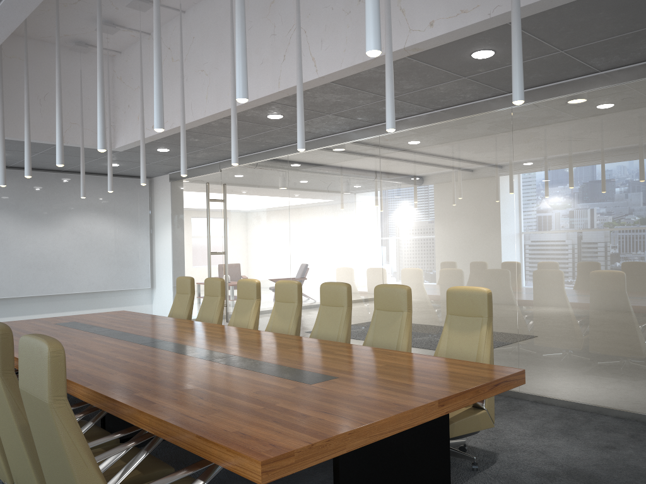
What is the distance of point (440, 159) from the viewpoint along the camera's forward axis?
7140mm

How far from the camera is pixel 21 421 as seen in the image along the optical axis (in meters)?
2.95

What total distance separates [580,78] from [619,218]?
1.52 m

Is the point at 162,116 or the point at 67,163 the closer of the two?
the point at 162,116

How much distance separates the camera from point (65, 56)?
8645mm

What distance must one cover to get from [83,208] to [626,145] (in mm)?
10116

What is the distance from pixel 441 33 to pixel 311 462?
3525 millimetres

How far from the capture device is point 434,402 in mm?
3160

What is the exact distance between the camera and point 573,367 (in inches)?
234

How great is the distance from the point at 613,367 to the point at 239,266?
6.56 meters

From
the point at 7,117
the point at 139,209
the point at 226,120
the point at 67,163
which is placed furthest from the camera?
the point at 139,209

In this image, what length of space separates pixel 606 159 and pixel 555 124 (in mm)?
678

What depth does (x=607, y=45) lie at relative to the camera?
4.91 meters

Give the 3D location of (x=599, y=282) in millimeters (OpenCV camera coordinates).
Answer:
(2839, 419, 5754)

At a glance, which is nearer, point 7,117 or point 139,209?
point 7,117

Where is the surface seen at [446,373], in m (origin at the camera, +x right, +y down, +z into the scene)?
(0.85, 0.90, 3.84)

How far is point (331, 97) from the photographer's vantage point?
253 inches

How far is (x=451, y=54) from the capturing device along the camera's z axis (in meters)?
5.06

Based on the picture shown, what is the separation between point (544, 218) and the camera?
6.16 meters

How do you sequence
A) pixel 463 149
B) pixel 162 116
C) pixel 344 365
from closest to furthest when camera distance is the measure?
pixel 162 116 < pixel 344 365 < pixel 463 149

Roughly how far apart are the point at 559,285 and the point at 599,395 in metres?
1.18

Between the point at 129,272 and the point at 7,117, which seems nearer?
the point at 7,117

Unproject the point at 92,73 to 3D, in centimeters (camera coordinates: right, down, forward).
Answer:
(-368, -269, 892)
